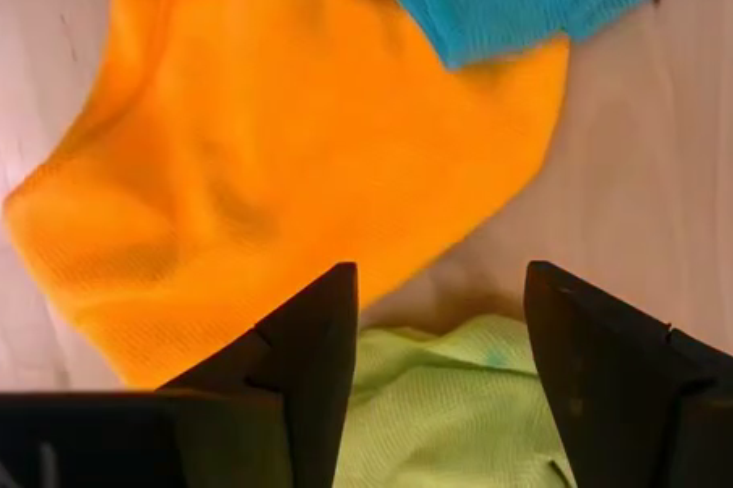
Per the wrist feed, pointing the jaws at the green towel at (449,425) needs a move down.
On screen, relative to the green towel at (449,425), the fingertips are higher.
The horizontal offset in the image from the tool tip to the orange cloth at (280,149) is 2.1 in to the left.
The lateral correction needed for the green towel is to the right.
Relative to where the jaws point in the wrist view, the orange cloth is 0.2 in up.
